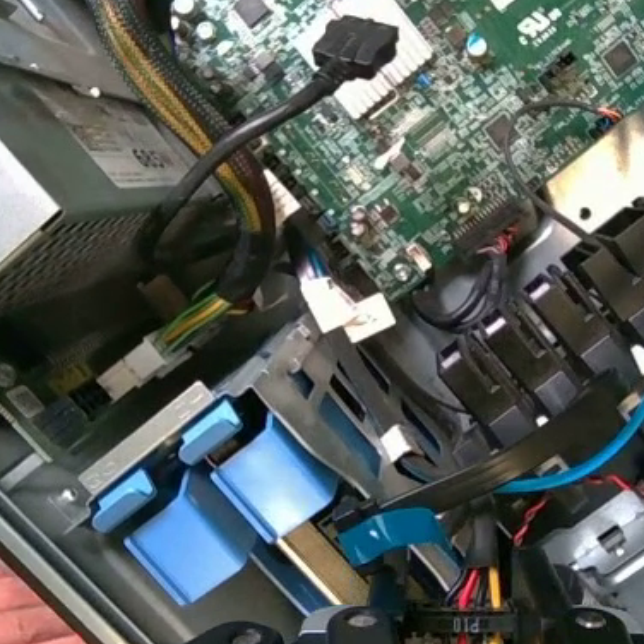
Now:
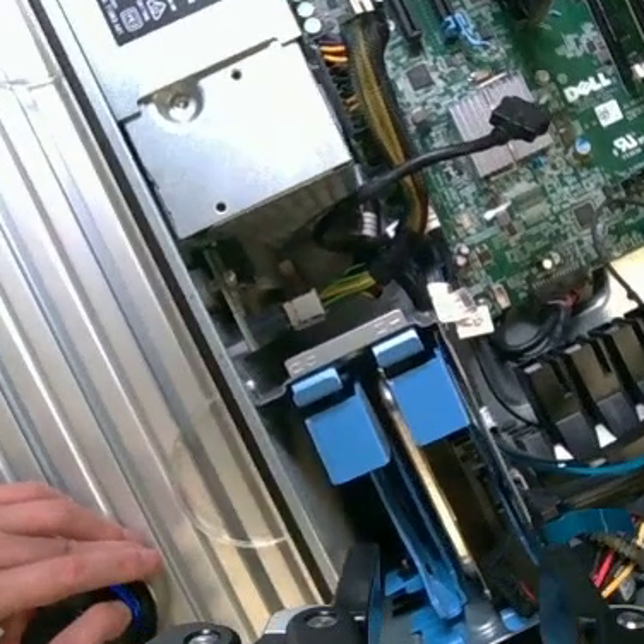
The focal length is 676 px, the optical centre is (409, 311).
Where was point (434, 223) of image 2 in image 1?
[288, 207]
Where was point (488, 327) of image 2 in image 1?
[389, 320]
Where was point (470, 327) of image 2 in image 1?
[364, 326]
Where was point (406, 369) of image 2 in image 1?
[234, 450]
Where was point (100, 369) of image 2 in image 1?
hidden
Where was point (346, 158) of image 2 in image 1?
[53, 209]
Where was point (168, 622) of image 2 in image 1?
out of view
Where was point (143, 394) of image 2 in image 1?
hidden
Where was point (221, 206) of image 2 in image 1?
out of view
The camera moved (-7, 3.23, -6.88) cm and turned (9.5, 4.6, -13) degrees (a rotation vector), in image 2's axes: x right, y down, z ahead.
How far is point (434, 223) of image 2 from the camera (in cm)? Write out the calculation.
In image 1: (288, 207)
Lens distortion: small
Corrected for the turn = (288, 207) rotated by (-9.5, -4.6, 13) degrees = (248, 288)
Parallax in x = 248 - 434 = -186 px
Pixels from centre = 248 - 409 = -161 px
Depth = (focal length × move right - pixels from centre × move ahead) / parallax = (676 × (-7) - (-161) × (-6.88)) / (-186) = (-4732 - 1107.68) / (-186) = -5839.68 / (-186) = 31.4 cm
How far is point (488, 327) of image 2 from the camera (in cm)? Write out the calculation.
In image 1: (389, 320)
Lens distortion: small
Corrected for the turn = (389, 320) rotated by (-9.5, -4.6, 13) degrees = (320, 422)
Parallax in x = 320 - 488 = -168 px
Pixels from centre = 320 - 409 = -89 px
Depth = (focal length × move right - pixels from centre × move ahead) / parallax = (676 × (-7) - (-89) × (-6.88)) / (-168) = (-4732 - 612.32) / (-168) = -5344.32 / (-168) = 31.8 cm
